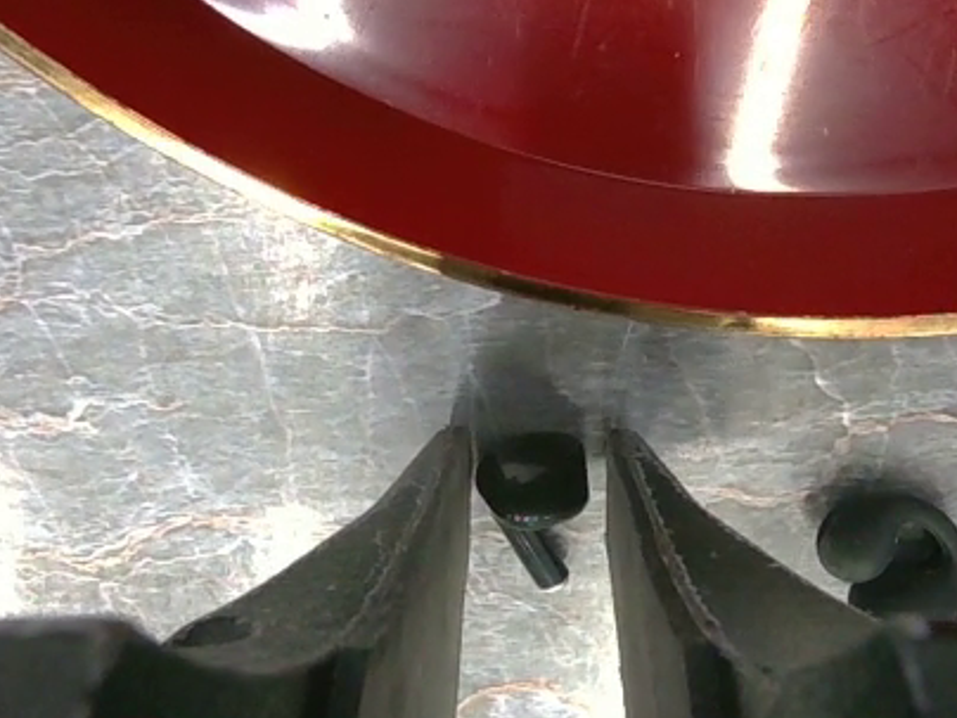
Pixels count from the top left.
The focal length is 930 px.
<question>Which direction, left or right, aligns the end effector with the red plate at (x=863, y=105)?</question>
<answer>To center on the red plate at (x=863, y=105), the arm must translate right.</answer>
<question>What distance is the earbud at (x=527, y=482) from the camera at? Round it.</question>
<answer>Seen from the camera, the earbud at (x=527, y=482) lies at a depth of 6 in.</answer>
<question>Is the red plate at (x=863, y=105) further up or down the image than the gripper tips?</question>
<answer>In the image, the red plate at (x=863, y=105) appears further up.</answer>
